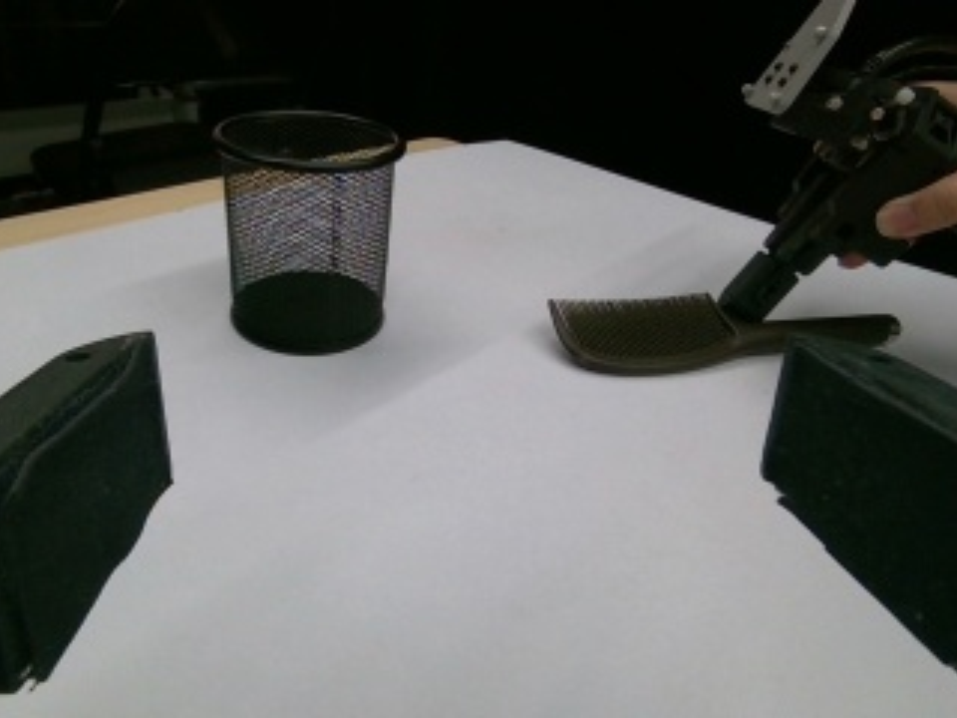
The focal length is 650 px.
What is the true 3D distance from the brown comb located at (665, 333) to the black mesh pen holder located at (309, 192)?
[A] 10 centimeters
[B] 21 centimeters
[B]

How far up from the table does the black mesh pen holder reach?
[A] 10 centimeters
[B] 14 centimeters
[A]

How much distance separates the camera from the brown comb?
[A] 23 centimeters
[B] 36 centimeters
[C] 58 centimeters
[B]

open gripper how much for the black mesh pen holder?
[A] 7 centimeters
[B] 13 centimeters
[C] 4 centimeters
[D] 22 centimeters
[A]

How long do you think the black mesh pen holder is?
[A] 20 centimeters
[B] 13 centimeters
[B]

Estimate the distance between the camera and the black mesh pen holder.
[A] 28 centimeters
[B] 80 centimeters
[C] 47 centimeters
[A]

